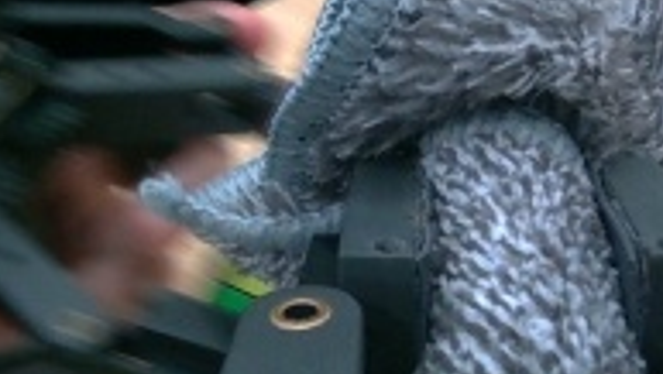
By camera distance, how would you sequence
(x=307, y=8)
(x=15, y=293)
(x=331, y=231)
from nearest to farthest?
(x=331, y=231), (x=15, y=293), (x=307, y=8)

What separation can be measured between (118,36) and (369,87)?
0.425 ft

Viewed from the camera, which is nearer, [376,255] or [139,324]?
[376,255]

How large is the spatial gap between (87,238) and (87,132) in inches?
1.67

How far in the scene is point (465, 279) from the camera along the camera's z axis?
0.080 m

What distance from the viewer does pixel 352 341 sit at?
0.069 metres

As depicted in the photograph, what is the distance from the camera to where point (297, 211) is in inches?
4.31

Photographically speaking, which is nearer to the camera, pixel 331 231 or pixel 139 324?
pixel 331 231

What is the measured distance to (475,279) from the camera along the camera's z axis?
8.0 centimetres

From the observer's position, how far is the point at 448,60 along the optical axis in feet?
0.298

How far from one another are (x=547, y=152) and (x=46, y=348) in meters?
0.105

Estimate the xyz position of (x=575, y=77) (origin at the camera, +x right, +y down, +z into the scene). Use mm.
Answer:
(31, -14, 91)

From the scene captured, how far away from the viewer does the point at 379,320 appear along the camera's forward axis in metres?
0.077

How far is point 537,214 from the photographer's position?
8.4 centimetres

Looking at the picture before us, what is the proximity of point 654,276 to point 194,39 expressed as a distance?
0.525 feet

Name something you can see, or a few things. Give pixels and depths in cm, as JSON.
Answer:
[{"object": "bunched grey cloth", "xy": [571, 32], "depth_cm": 9.2}]

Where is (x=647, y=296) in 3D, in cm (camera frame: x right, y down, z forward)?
(3.3, 1.1, 7.4)

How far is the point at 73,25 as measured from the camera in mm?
198
